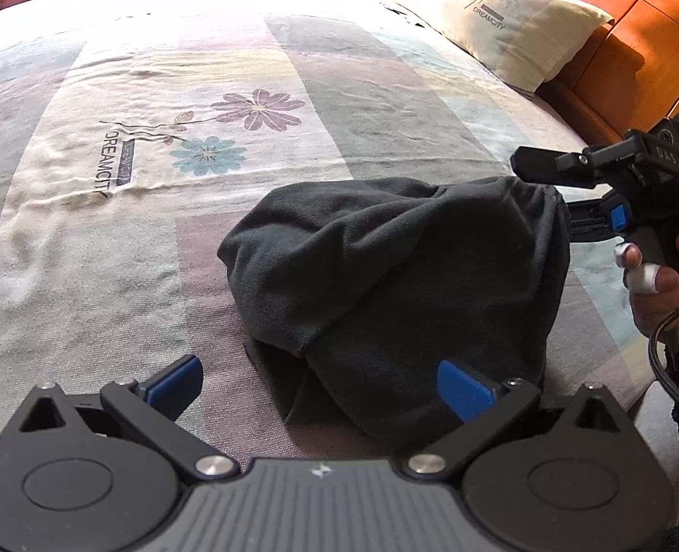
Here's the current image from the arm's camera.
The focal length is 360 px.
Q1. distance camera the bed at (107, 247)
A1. 23.2 cm.

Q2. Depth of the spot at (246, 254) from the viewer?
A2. 19.9 cm.

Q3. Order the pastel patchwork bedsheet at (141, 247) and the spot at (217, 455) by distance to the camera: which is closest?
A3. The spot at (217, 455).

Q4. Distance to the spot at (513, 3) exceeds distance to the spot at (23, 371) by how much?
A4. 46.7 cm.

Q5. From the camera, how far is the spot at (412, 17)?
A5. 94.4 cm.

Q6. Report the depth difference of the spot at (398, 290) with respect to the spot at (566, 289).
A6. -16.5 cm.

